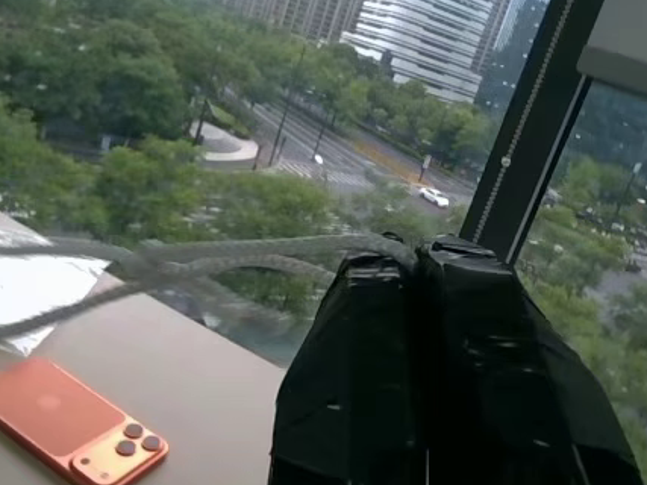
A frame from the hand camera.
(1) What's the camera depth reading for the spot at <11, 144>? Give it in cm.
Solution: about 100.7 cm
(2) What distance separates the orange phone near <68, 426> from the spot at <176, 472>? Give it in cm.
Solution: about 8.7 cm
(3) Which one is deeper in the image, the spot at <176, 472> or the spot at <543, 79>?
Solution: the spot at <543, 79>
